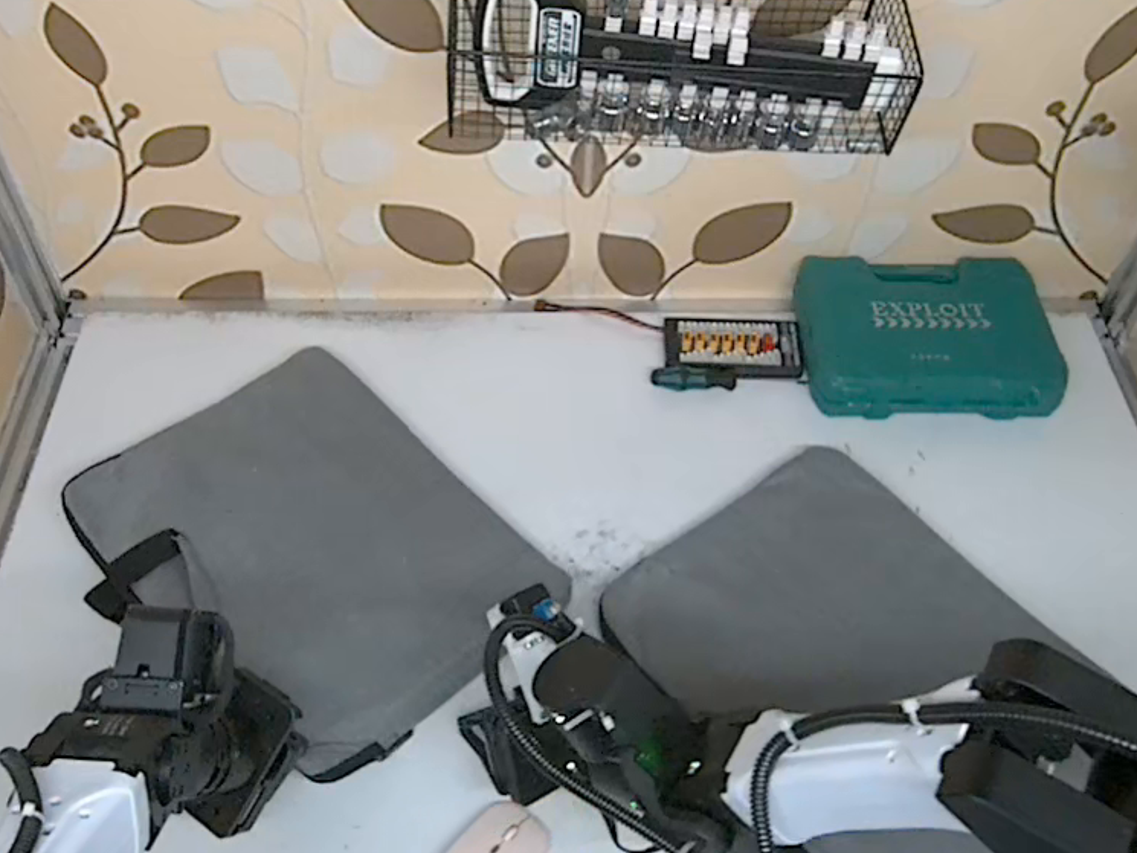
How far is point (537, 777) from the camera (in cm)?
81.1
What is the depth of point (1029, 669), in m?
0.52
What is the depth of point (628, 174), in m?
1.14
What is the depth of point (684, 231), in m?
1.20
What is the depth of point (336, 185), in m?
1.14
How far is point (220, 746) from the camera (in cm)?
73.8
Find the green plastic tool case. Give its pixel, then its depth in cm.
(975, 339), 114.3 cm
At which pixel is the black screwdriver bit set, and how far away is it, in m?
(699, 353), 1.174 m
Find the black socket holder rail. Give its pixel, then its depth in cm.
(534, 46), 86.8 cm
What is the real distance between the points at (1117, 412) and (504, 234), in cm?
65.5
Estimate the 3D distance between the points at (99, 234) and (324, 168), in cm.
27.1
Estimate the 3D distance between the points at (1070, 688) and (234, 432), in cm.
80.1
